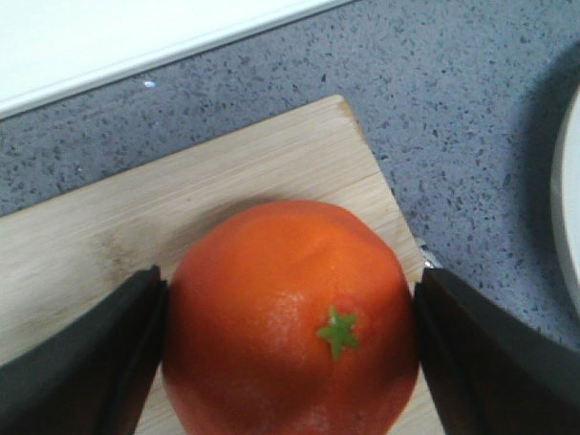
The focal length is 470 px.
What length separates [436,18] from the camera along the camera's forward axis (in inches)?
8.19

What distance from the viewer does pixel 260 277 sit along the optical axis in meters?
0.10

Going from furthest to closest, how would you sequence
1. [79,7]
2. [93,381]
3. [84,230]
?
1. [79,7]
2. [84,230]
3. [93,381]

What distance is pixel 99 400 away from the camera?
0.275ft

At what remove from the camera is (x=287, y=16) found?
182 millimetres

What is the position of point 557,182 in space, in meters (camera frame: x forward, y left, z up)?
(0.180, -0.102, 0.014)

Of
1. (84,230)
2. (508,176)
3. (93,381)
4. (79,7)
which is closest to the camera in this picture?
(93,381)

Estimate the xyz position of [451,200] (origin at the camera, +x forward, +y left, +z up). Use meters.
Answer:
(0.195, -0.067, 0.007)

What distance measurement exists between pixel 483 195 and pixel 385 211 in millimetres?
54

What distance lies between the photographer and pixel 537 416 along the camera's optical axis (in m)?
0.07

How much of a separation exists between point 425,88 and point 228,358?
0.498ft

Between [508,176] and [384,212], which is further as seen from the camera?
[508,176]

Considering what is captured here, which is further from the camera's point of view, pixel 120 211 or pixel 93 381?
pixel 120 211

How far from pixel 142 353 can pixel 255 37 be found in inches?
5.35

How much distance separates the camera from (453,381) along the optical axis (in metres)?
0.10

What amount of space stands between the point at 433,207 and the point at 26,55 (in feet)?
0.54

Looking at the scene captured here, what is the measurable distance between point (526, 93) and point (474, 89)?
2.5 centimetres

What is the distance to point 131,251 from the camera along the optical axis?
0.15m

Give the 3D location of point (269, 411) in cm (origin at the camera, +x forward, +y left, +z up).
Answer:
(9.4, 0.4, -3.8)

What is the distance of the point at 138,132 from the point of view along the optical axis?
6.81 inches

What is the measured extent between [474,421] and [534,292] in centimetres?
12.4

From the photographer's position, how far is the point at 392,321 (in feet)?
0.35

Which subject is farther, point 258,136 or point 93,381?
point 258,136
